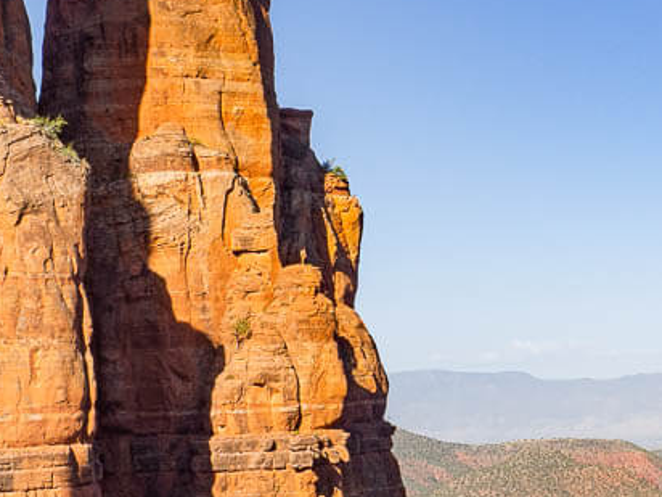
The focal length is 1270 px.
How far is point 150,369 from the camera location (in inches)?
1299

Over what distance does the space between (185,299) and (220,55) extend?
276 inches

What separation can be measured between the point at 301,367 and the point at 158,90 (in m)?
8.58

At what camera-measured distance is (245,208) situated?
3436 centimetres

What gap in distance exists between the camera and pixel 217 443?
106ft

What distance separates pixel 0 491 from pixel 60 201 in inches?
252

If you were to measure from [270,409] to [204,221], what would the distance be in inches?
213

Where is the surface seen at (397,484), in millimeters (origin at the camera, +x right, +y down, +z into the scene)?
(2171, 7708, 40888)

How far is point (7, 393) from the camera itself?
2719 centimetres

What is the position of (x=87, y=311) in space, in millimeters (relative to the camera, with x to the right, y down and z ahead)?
(-5475, 1417, 28395)

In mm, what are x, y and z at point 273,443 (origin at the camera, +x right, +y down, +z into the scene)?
(-1464, 4979, 32131)

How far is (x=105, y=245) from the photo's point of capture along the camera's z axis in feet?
110

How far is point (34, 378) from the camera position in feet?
89.5

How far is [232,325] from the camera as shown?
110 ft

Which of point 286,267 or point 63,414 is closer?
point 63,414

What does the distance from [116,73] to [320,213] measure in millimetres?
8782

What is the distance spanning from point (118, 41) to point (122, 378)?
9250mm

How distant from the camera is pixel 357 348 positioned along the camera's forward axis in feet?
121

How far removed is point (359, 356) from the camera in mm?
37030
